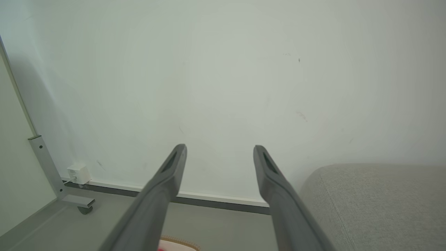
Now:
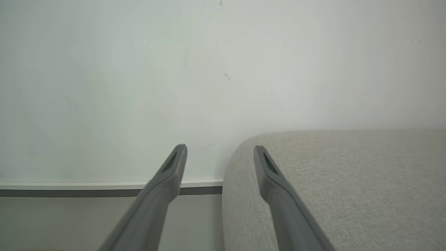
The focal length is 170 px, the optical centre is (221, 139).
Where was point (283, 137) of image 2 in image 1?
[357, 169]
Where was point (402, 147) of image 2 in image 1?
out of view
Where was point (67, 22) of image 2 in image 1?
[190, 82]
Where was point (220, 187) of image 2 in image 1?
hidden
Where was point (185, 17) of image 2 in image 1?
[271, 74]
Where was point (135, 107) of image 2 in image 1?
[226, 137]
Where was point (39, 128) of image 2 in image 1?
[159, 149]
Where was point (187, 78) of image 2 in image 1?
[268, 116]
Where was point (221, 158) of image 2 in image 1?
[291, 183]
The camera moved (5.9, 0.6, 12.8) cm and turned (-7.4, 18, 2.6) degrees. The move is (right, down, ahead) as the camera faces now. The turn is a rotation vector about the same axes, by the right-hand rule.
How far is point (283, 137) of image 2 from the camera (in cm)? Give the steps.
Same point in image 1: (357, 169)
Lens distortion: small
Without the rotation = (357, 169) rotated by (7.4, -18, -2.6) degrees = (285, 140)
Parallax in y = 140 - 137 = 3 px, too small to triangulate
Depth by eye ≈ 35.3 cm
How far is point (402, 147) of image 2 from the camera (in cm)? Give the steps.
Same point in image 1: out of view, so can't triangulate
Depth by eye ≈ 28.5 cm
